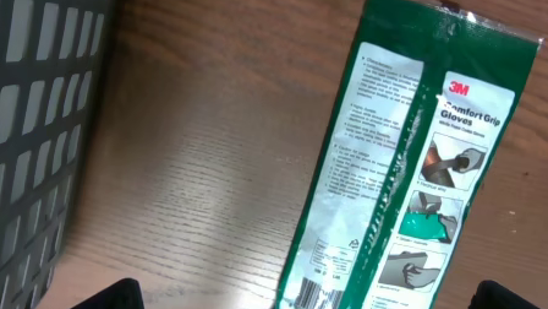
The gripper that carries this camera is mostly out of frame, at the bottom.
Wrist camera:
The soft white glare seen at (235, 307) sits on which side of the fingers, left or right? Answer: Left.
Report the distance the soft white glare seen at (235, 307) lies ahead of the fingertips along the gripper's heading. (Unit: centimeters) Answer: 19.1 centimeters.
